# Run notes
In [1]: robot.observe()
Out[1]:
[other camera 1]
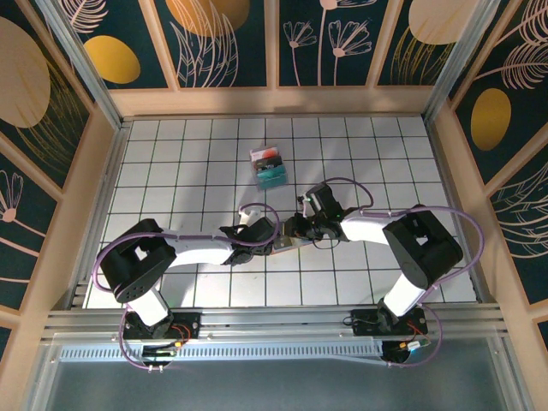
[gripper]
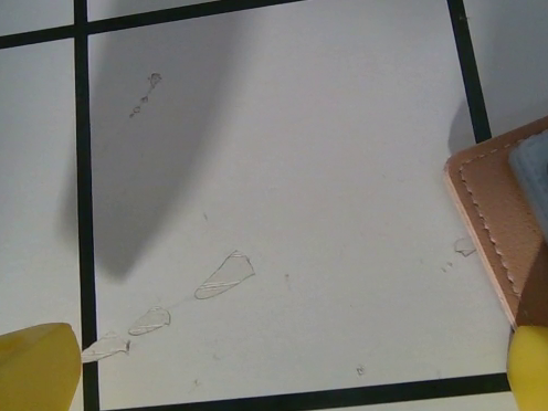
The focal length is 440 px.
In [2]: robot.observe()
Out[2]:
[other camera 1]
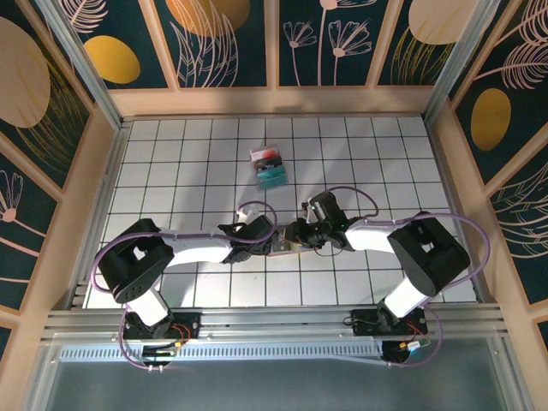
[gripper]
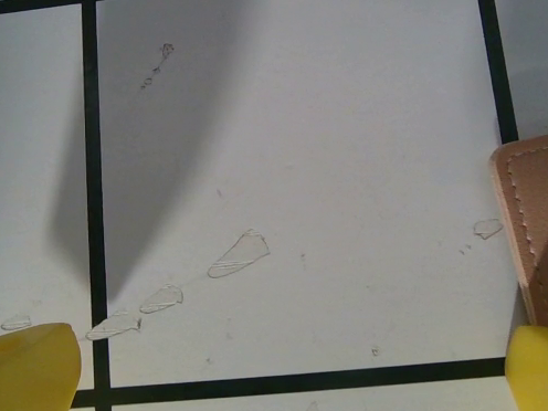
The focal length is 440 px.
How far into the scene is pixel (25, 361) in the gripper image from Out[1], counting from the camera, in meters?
about 0.079 m
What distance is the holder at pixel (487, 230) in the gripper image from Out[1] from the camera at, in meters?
about 0.096 m
